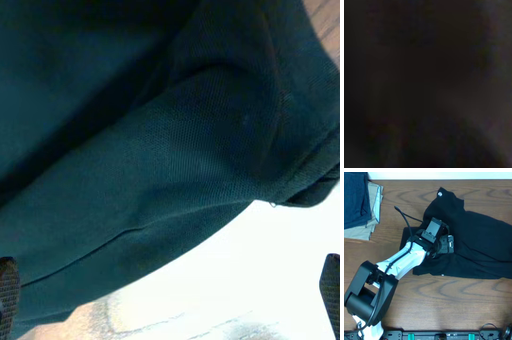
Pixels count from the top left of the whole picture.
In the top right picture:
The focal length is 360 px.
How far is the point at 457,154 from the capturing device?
146mm

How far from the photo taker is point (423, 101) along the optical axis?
14.1 centimetres

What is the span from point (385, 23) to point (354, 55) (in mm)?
17

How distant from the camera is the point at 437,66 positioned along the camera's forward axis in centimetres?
14.3

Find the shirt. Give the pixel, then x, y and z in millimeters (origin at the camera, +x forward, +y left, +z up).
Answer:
[359,71], at (133, 25, 4)

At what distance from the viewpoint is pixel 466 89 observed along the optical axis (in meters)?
0.15

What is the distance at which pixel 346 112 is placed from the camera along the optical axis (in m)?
0.13

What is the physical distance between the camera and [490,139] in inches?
5.94

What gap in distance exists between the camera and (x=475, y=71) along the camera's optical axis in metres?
0.15

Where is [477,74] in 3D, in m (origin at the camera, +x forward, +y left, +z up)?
(0.149, -0.021, 0.004)

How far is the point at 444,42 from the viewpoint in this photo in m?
0.14

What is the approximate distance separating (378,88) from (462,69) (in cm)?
3.5

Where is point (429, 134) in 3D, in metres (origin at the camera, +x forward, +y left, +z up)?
(0.142, -0.001, -0.020)

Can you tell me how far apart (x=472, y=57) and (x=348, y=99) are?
5.3cm
